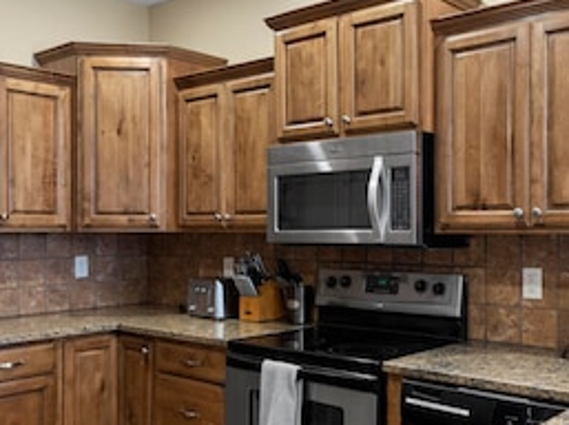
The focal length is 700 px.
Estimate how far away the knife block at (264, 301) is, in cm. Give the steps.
Edge pixels: (239, 301), (283, 301)
Real size ≈ 22.4 cm
Apparent size = 283 − 239 = 44 px
Depth = focal length × real size / apparent size = 700 × 22.4 / 44 = 356.4 cm
